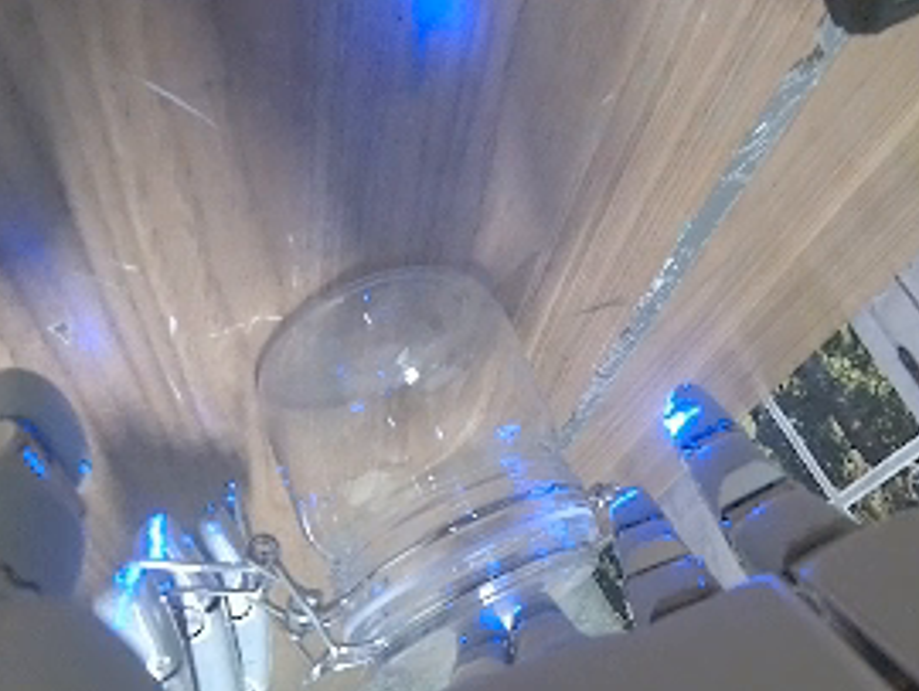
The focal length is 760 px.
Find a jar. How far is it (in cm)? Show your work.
Location: (393, 461)
Edge pixels: (333, 286), (476, 610)
Size in the image = sqrt((476 - 333)**2 + (610 - 286)**2) = 354 px
Real size ~ 8.6 cm
Distance from the camera = focal length * real size / size in the image = 760 * 8.6 / 354 = 18.5 cm
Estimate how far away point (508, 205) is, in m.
0.21
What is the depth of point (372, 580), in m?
0.17
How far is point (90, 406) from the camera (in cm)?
19.4
